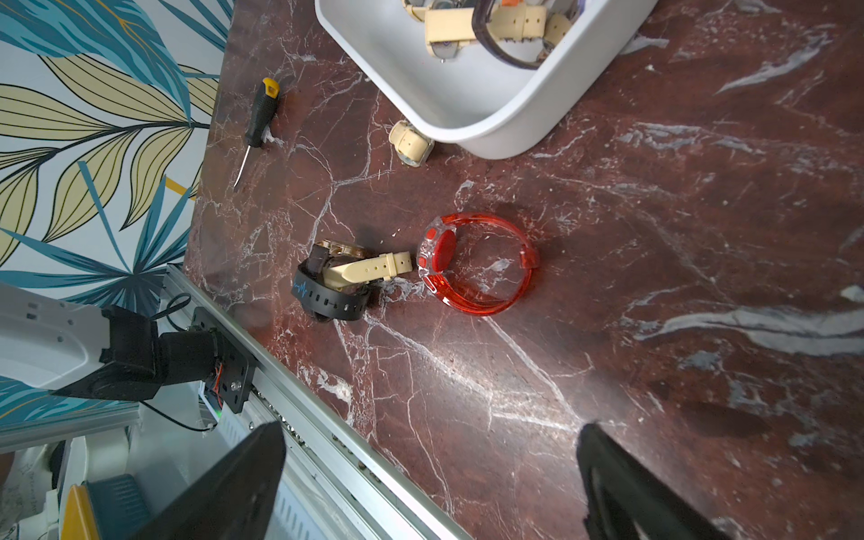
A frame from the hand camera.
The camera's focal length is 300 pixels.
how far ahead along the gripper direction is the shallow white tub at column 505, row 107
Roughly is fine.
10 cm

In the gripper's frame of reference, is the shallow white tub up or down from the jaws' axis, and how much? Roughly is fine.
Up: 9 cm

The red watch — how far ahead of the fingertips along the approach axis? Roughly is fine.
12 cm

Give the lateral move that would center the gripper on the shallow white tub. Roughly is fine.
Right: 4 cm

